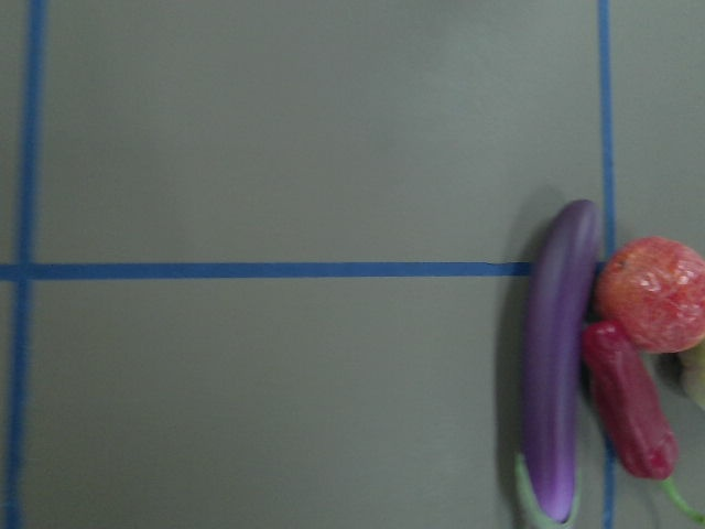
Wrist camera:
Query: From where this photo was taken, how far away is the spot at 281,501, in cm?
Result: Somewhere near 28.4 centimeters.
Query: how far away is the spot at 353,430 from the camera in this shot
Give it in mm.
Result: Maybe 293 millimeters.
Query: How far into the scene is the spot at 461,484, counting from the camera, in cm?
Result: Its depth is about 30.2 centimeters.
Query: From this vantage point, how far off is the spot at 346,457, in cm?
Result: Depth: 29.1 centimeters.
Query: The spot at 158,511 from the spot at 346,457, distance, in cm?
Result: About 10.5 centimeters apart.
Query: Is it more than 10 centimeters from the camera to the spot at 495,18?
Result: yes
